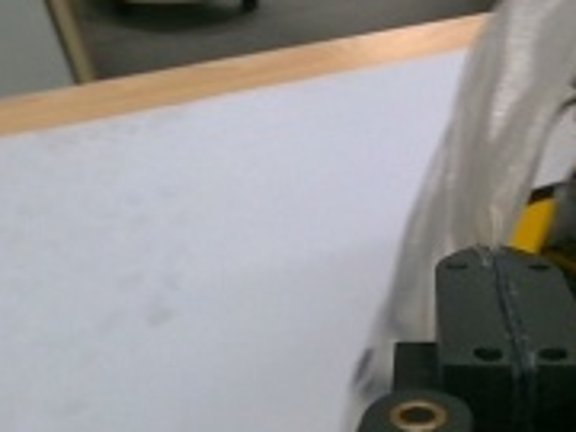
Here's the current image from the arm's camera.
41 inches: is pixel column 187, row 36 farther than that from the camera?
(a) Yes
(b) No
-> a
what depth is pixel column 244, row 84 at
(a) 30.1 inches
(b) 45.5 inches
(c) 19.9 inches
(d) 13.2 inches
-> c
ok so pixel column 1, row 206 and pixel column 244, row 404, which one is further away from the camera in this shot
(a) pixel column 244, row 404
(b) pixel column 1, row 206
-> b
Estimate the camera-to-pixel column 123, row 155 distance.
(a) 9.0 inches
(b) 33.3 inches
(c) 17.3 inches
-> c
